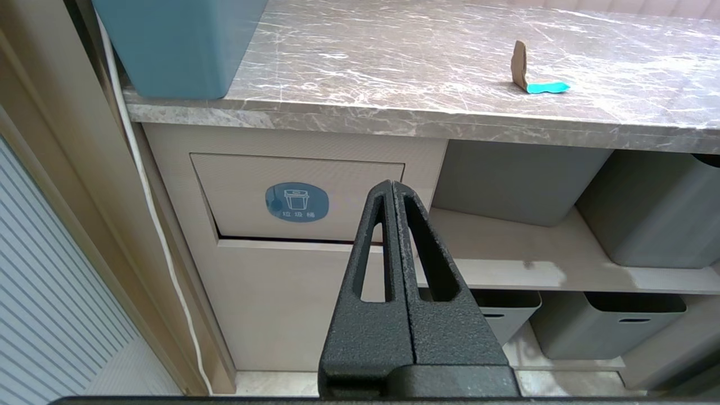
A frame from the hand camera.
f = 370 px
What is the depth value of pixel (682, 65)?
Pixel (682, 65) sits about 23.9 in away.
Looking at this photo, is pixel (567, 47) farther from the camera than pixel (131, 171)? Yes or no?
Yes
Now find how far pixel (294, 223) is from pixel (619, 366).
About 42.9 in.
